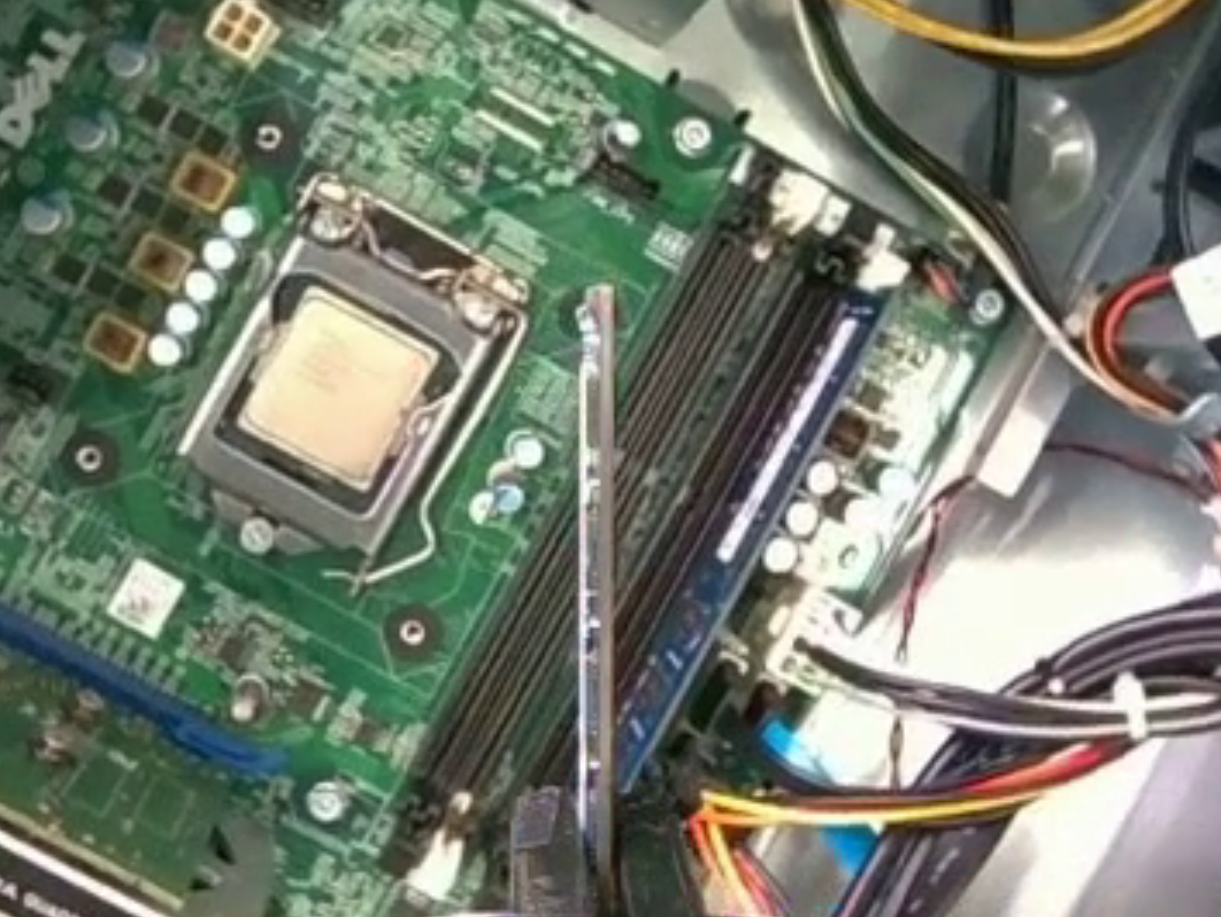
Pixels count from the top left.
Can you tell whether the CPU socket is broader than 0.09 m? Yes or no?
No
What distance is the CPU socket from the camera at in meters?
About 0.276 m
